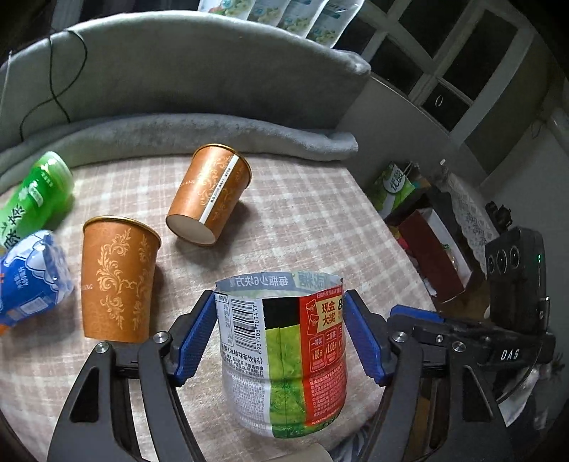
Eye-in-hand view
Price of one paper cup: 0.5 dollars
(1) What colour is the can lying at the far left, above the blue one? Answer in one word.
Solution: Green
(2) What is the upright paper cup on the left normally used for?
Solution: It is normally used for holding drinks.
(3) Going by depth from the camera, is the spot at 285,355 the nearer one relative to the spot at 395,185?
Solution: Yep.
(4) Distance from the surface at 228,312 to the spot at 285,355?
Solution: 3.2 cm.
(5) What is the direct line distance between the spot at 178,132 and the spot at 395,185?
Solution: 59.9 cm.
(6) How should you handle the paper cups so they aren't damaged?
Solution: Grip them gently around the sides, since squeezing too hard could crush them.
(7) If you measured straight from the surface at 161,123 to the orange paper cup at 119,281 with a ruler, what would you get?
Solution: 21.8 cm.
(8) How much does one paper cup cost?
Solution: One paper cup costs 0.5 dollars.
